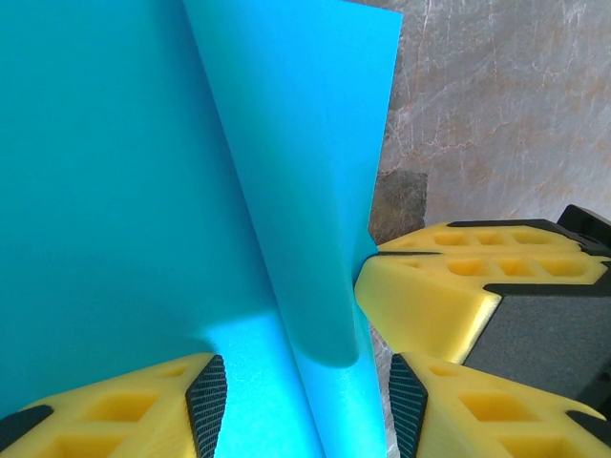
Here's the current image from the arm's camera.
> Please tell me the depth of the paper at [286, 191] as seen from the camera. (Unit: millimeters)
Close to 75 millimeters.
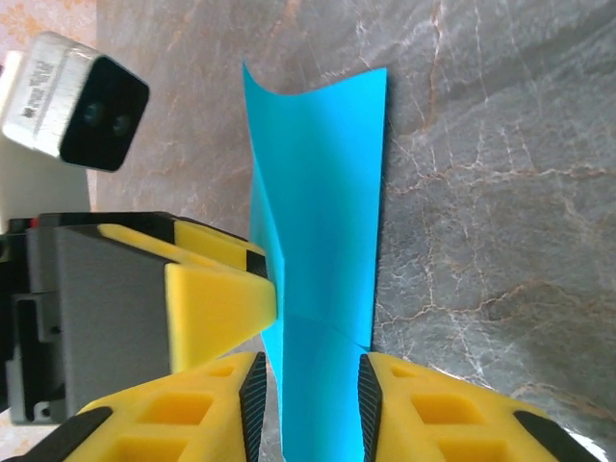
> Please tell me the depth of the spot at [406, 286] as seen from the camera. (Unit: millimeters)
Close to 125 millimeters.
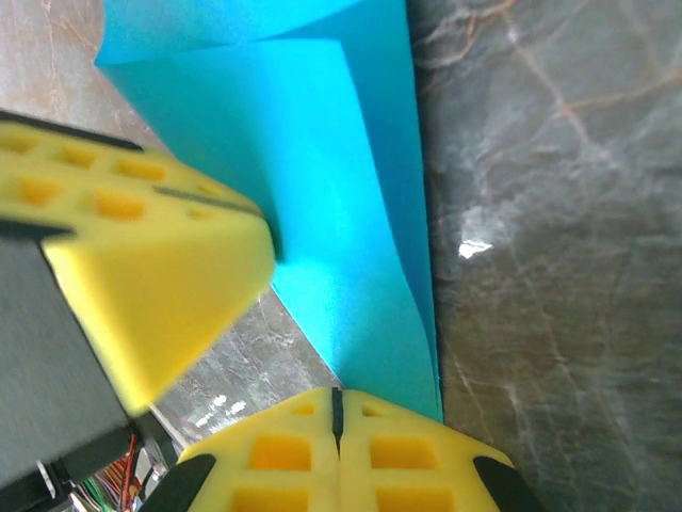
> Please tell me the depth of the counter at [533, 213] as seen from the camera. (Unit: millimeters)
Close to 47 millimeters.
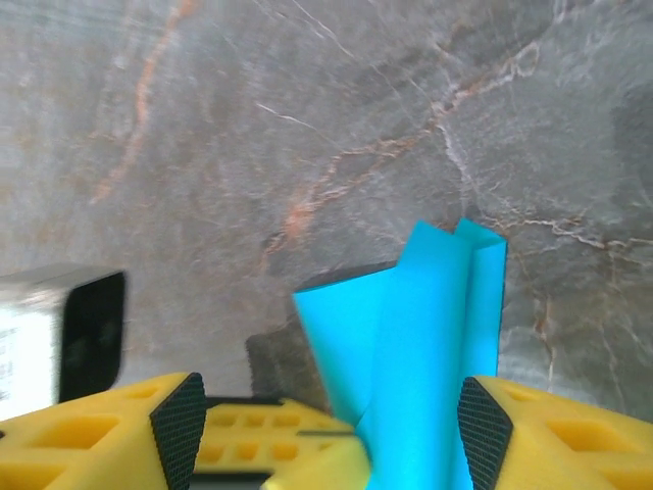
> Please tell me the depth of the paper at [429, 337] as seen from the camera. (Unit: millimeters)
Close to 108 millimeters.
